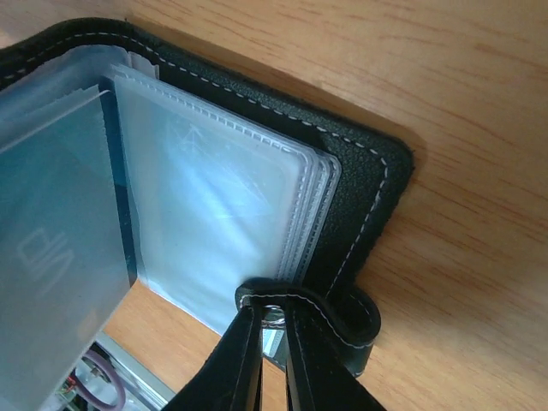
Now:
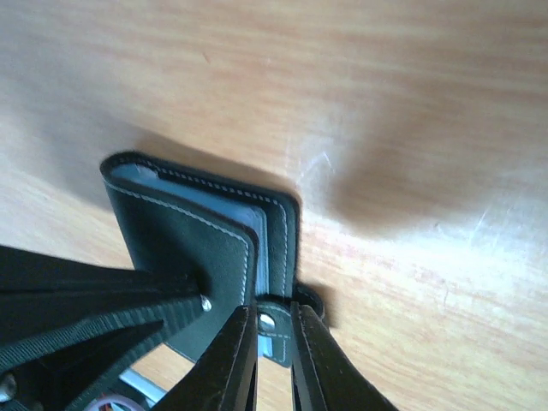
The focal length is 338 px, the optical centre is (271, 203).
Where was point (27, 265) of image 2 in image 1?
moved
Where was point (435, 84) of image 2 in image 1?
out of view
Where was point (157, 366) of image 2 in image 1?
[123, 332]
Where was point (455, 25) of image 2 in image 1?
out of view
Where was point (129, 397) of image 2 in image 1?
[90, 354]
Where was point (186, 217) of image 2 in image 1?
moved
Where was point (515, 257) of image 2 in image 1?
out of view
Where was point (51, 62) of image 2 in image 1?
out of view
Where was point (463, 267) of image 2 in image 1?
out of view
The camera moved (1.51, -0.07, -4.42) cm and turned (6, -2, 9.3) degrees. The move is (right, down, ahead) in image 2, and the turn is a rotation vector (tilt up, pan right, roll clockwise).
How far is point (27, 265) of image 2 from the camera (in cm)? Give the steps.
In image 1: it moved, so can't triangulate
Depth ≈ 10.8 cm
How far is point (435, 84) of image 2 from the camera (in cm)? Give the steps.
In image 1: out of view, so can't triangulate
Depth ≈ 7.2 cm
